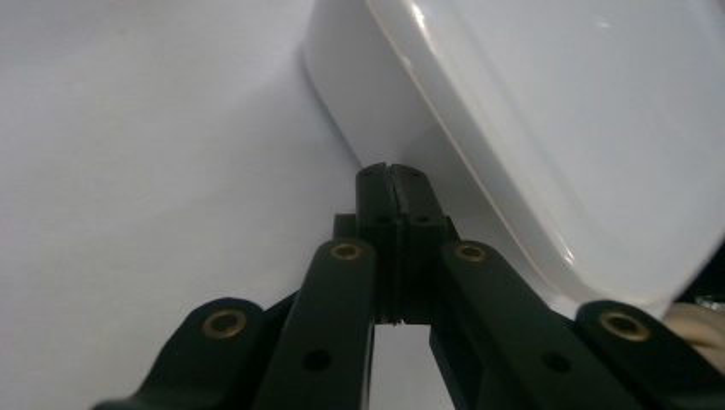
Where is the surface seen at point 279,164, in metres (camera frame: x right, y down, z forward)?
(-0.028, -0.014, 0.124)

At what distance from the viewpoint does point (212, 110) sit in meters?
0.119

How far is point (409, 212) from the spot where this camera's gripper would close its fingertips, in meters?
0.024

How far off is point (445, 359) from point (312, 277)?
34mm

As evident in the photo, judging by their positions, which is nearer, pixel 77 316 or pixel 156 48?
pixel 77 316

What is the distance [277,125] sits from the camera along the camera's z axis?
12.6cm

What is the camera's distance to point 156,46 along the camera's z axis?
116 millimetres

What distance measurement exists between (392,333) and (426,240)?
0.188ft

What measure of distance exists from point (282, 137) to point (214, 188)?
0.028 metres

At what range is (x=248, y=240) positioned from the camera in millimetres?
115

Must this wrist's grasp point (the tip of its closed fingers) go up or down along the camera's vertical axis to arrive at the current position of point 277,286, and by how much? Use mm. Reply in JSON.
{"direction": "down", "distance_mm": 30}

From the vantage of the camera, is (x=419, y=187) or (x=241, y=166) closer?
(x=419, y=187)

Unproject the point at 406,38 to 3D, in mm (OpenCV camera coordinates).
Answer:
(9, -36, 80)

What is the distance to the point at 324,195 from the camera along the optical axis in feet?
0.418

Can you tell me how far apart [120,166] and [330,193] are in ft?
0.207

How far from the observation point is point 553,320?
0.061 m

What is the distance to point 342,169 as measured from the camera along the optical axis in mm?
131

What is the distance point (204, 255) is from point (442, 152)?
0.243ft

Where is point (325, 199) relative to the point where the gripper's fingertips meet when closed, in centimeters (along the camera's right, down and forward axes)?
(-1.7, 0.2, 2.0)

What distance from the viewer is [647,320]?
6.2cm

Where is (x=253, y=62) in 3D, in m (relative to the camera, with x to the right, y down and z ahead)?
(-0.037, -0.049, 0.127)

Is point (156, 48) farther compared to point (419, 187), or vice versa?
point (156, 48)

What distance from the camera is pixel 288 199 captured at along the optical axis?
122 millimetres

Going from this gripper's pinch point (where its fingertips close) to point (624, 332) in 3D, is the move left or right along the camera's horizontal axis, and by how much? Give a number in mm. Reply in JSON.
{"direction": "right", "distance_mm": 39}
